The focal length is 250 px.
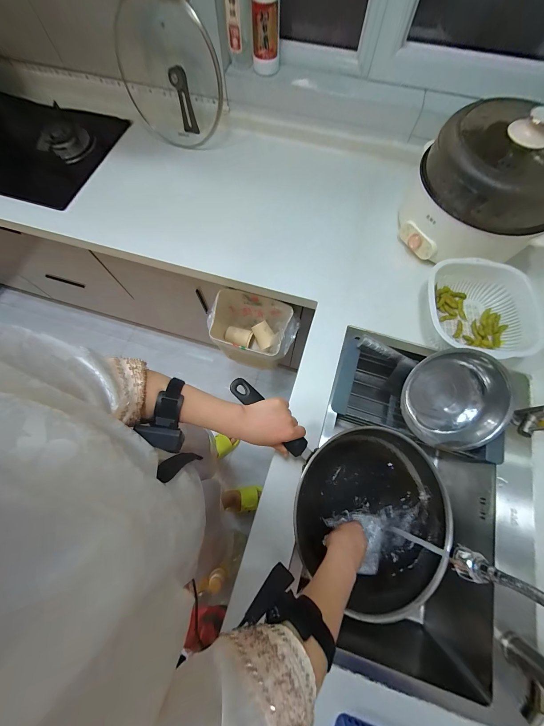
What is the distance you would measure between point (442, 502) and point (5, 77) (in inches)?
65.77

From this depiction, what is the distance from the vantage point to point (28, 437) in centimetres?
20.3

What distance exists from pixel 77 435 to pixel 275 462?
384mm

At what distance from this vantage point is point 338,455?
1.807 feet

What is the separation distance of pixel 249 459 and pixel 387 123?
1.385 metres

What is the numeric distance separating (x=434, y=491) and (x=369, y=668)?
32.4 centimetres

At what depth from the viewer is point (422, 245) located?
668mm

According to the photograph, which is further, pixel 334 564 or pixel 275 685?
pixel 334 564

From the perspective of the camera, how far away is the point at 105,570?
7.95 inches

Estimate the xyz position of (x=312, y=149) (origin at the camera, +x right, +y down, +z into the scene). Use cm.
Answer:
(13.1, -69.7, 82.9)

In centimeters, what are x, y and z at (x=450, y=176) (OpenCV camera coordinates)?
(41.4, -43.1, 58.6)

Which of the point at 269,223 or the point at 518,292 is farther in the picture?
the point at 269,223

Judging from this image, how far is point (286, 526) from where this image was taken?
50.1 centimetres

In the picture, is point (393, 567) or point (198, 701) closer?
point (198, 701)

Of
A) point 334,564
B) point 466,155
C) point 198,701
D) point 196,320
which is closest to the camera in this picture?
point 198,701

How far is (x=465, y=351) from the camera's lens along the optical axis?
533 millimetres

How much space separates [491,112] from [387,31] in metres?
0.406

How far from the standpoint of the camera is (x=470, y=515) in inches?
23.71

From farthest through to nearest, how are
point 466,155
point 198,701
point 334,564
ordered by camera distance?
1. point 466,155
2. point 334,564
3. point 198,701

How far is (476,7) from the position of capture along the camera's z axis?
849 mm

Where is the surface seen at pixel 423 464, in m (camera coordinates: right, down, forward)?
(0.316, 0.211, 0.530)

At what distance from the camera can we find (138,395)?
34.8 centimetres

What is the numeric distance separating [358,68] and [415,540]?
1198mm
